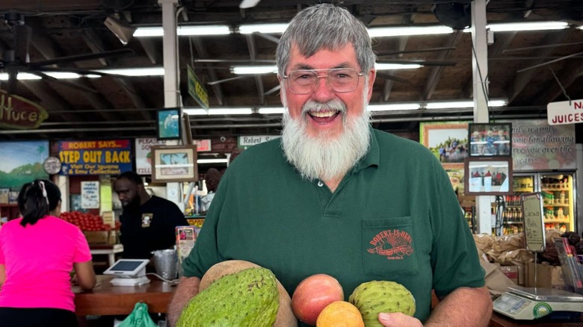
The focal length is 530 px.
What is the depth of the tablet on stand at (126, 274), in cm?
426.2
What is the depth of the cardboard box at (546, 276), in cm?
327.7
